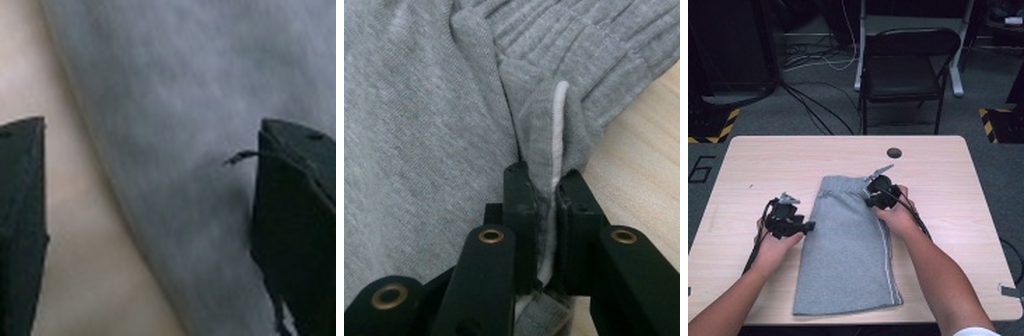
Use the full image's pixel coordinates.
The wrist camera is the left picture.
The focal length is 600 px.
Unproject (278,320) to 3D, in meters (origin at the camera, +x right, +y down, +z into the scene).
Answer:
(0.017, 0.023, 0.095)

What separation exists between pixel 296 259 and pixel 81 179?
4.7 cm

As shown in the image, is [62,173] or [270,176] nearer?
[270,176]

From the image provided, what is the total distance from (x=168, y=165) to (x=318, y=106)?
0.033 m

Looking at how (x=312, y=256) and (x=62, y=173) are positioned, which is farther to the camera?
(x=62, y=173)

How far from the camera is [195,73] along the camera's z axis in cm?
10.6

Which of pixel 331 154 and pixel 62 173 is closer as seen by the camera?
pixel 331 154

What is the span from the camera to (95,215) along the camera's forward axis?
0.379 ft

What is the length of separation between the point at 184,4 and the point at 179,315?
0.056 metres

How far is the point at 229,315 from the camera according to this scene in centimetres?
9.6

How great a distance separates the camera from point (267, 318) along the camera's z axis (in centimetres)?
9.7

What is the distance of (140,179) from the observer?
3.92 inches

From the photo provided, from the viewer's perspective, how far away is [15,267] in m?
0.073

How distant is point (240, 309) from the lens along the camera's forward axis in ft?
0.317

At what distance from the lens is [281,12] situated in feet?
0.389

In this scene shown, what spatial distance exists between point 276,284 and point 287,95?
0.125ft

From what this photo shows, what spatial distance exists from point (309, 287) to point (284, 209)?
0.012 meters

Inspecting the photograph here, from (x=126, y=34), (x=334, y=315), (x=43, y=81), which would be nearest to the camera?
(x=334, y=315)

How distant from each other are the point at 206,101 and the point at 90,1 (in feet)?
0.094

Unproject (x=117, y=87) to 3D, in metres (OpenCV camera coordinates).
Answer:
(-0.009, -0.014, 0.103)

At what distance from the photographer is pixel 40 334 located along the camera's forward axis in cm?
11.0

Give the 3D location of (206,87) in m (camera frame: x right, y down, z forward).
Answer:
(0.007, -0.014, 0.106)

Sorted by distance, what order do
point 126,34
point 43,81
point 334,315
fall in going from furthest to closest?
point 43,81 → point 126,34 → point 334,315
